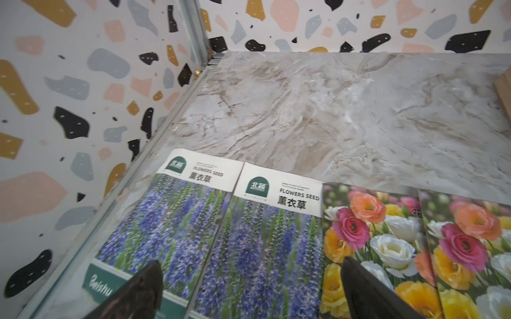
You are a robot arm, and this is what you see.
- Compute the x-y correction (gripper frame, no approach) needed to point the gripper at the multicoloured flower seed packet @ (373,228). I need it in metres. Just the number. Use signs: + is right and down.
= (0.114, 0.038)
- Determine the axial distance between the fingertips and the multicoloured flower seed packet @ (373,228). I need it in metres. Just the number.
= 0.064
